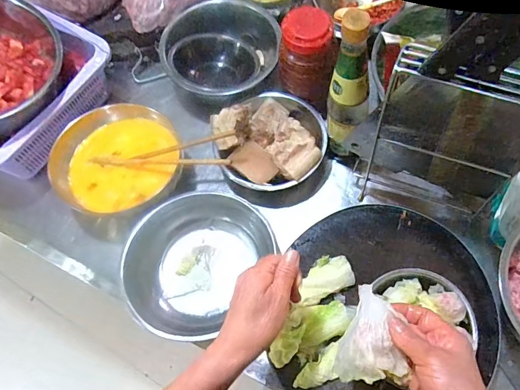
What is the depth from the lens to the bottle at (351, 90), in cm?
53.3
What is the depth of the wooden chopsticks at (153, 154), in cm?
59.2
